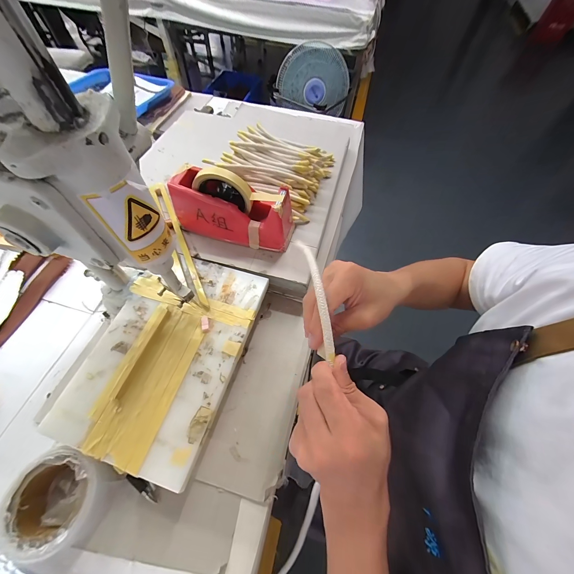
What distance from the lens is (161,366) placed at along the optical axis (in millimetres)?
357

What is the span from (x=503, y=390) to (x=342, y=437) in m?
0.161

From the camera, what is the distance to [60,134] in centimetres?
16.5

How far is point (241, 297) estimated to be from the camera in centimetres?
41.3

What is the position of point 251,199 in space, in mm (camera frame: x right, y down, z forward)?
(-56, -138, 406)

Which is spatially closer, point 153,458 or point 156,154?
point 153,458

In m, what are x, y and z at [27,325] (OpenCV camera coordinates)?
(-0.444, 0.067, 0.442)

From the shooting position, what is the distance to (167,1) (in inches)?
52.60

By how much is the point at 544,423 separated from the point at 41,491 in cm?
55.2

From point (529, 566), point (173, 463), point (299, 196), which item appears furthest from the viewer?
point (299, 196)

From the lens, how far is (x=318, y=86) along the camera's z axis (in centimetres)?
138.5

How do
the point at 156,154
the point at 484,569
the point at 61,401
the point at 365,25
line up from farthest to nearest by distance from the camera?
the point at 365,25, the point at 156,154, the point at 61,401, the point at 484,569

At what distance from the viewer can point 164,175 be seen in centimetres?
55.8

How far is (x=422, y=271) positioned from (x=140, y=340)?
1.379 ft

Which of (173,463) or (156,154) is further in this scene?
(156,154)

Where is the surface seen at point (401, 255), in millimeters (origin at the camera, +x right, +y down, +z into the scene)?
(820, -226, 1851)

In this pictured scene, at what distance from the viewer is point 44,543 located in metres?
0.275

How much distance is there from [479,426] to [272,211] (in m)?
0.349

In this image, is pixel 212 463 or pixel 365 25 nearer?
pixel 212 463

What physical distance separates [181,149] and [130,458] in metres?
0.603

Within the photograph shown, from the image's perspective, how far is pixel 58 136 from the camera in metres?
0.164

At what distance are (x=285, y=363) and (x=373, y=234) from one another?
4.621 ft

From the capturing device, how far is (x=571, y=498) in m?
0.157
